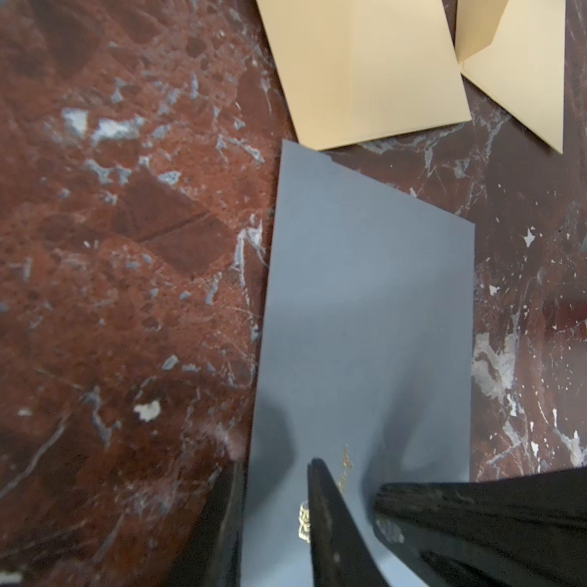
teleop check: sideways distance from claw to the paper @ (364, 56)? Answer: Should be 3.6 centimeters right.
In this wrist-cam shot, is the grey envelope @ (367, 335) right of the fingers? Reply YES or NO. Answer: YES
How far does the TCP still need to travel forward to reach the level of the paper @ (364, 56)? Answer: 9.8 centimeters forward.
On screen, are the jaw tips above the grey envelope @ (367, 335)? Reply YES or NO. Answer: NO.
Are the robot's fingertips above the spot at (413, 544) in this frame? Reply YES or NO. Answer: YES.
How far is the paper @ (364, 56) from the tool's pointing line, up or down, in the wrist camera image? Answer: It's 10.8 centimeters up.
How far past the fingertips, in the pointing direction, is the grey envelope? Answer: 4.4 centimeters ahead.
